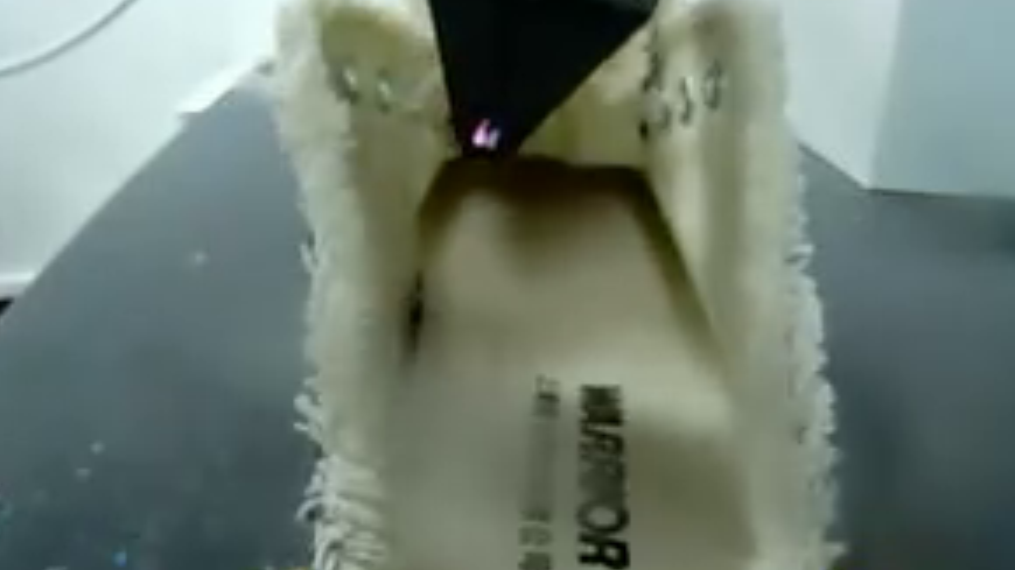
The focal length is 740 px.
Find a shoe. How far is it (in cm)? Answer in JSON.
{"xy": [568, 396], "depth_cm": 14.8}
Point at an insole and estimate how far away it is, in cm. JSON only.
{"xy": [568, 536], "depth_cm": 11.9}
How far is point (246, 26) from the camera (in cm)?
133.5
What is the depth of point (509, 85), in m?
0.126
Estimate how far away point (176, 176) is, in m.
0.336
